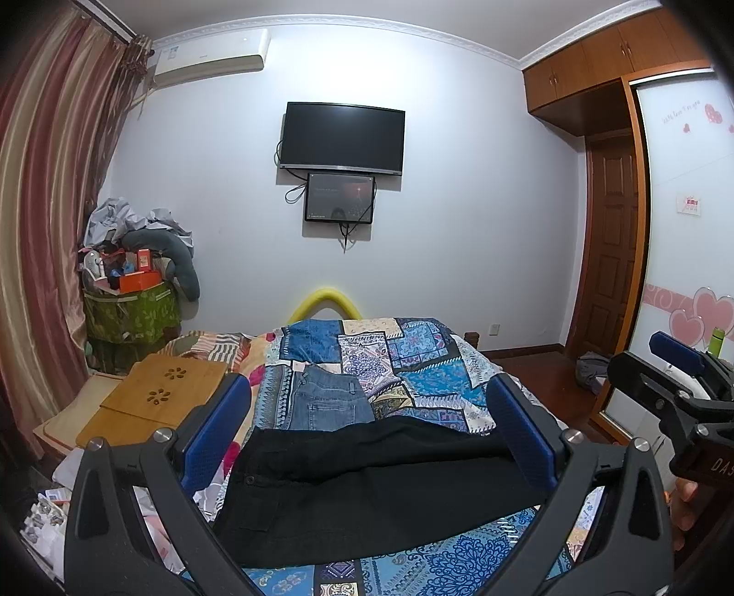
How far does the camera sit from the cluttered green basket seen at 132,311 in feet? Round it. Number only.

4

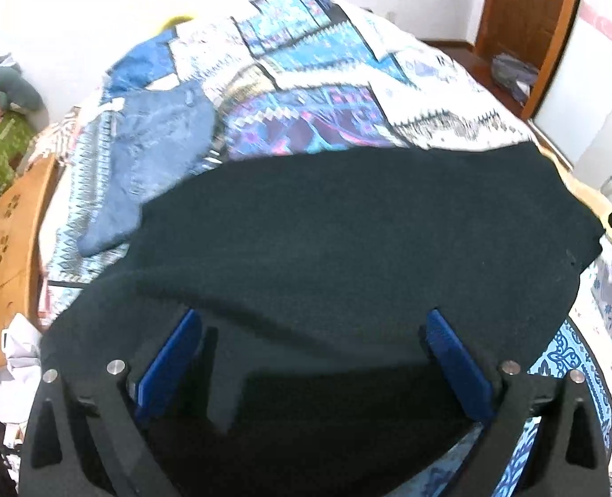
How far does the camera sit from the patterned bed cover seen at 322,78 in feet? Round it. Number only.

1

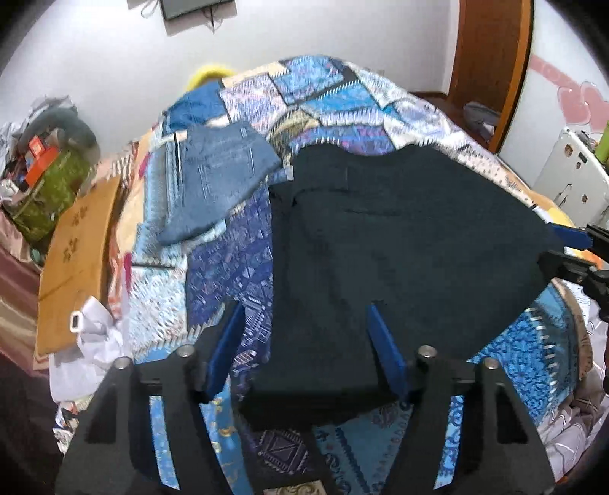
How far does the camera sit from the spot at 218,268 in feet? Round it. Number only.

1

